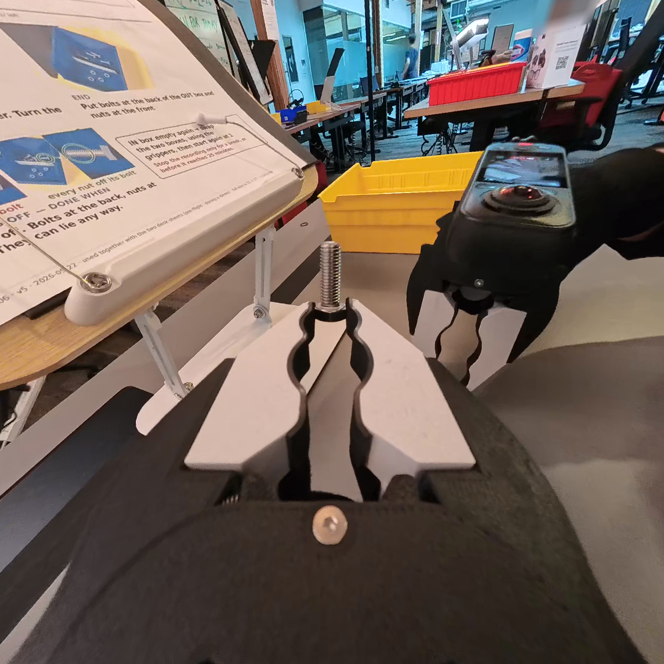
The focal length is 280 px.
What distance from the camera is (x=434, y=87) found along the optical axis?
4.579 feet

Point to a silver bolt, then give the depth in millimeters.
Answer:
[330,273], 129 millimeters

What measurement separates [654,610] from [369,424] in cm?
21.5

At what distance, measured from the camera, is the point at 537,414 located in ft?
0.769

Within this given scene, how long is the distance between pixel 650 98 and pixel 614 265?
665.8 centimetres

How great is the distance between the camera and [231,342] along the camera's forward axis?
36.3 centimetres

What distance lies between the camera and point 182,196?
0.197m

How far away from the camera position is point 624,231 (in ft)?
0.674

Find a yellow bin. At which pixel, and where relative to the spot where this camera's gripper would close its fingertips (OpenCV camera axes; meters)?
(381,201), offset (0.075, -0.182, 0.270)

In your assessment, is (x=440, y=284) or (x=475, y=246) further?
(x=440, y=284)

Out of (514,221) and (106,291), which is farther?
(106,291)

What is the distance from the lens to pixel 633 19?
402.2 centimetres

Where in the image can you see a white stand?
[215, 356]

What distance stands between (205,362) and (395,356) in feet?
0.995

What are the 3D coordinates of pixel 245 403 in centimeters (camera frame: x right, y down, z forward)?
(-2.4, 2.0, 7.8)

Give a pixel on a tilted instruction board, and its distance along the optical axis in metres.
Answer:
(126, 151), 0.192 metres

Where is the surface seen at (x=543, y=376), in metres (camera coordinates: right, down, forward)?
(0.198, 0.041, 0.260)

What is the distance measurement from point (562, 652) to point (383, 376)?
0.059 metres

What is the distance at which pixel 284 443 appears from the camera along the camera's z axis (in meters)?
0.068

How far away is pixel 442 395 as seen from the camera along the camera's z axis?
0.080 m

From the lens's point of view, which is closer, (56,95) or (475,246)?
(475,246)
